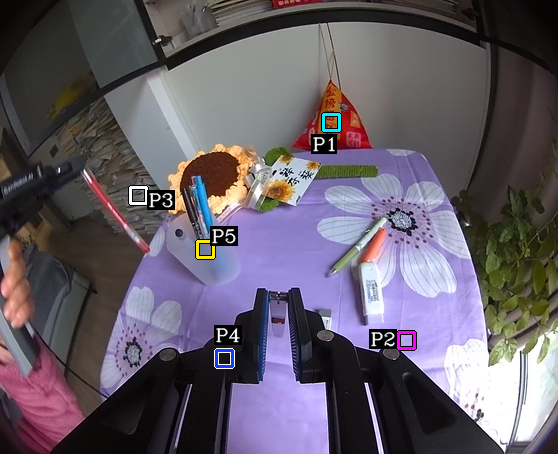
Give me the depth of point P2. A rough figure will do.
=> Approx. 8 inches
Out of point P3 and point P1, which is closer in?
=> Point P1
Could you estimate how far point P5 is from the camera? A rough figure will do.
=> Approx. 10 inches
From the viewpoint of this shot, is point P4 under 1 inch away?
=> No
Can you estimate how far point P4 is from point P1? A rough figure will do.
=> Approx. 21 inches
